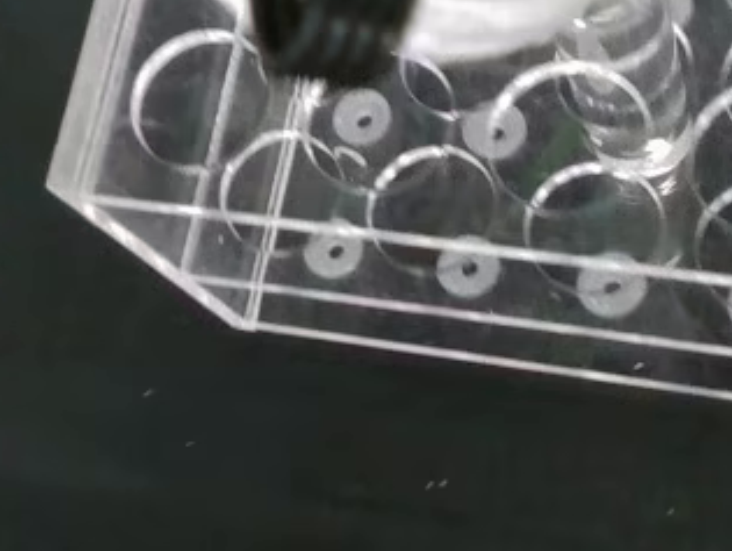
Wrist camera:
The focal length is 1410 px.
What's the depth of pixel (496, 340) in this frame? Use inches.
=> 9 in
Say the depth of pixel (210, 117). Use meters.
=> 0.21 m
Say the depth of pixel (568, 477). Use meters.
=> 0.23 m
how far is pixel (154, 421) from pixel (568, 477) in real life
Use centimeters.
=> 7 cm
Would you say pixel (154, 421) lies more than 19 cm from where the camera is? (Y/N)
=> Y
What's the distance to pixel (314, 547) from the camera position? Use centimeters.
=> 24 cm
